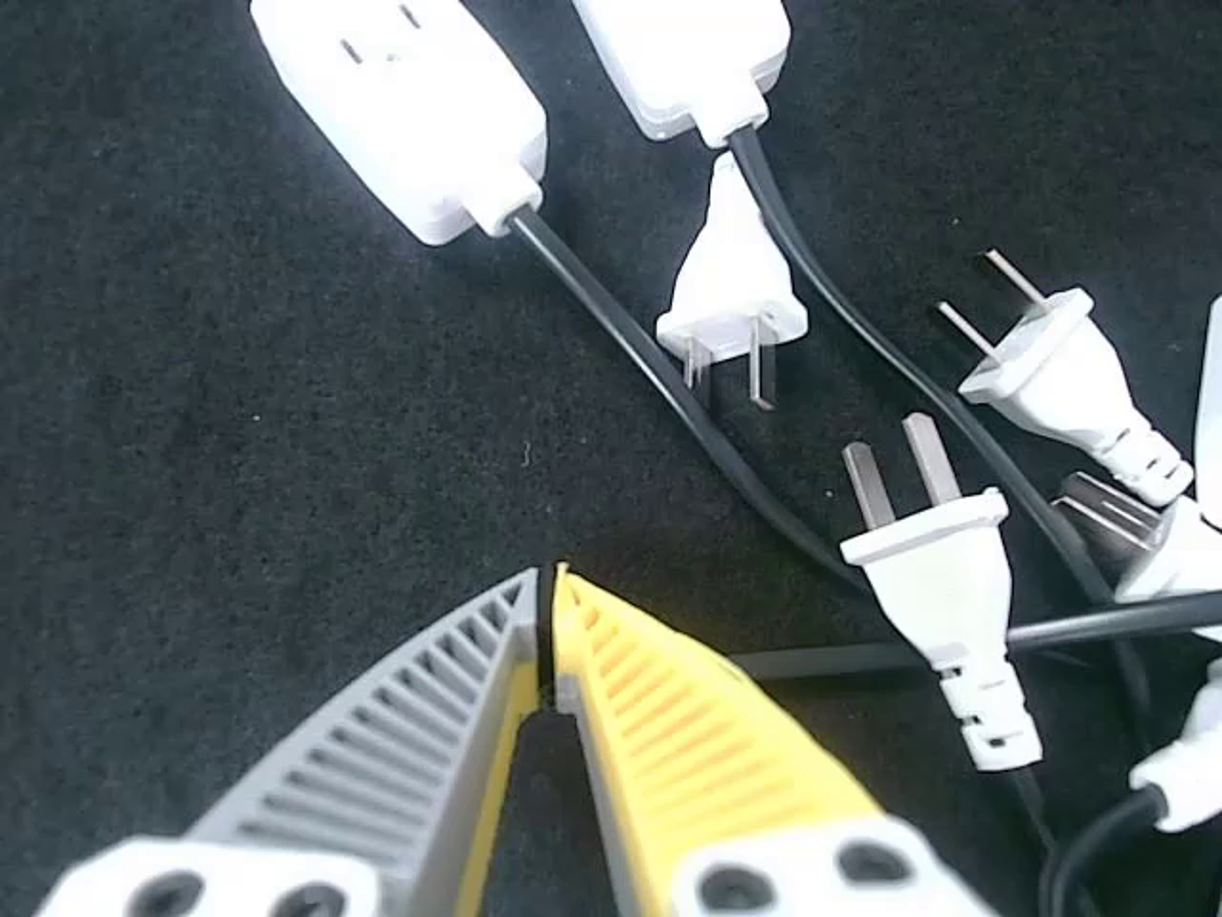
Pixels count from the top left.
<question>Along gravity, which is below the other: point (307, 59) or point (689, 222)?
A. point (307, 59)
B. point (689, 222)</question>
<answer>B. point (689, 222)</answer>
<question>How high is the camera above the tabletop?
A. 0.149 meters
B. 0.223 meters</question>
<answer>A. 0.149 meters</answer>
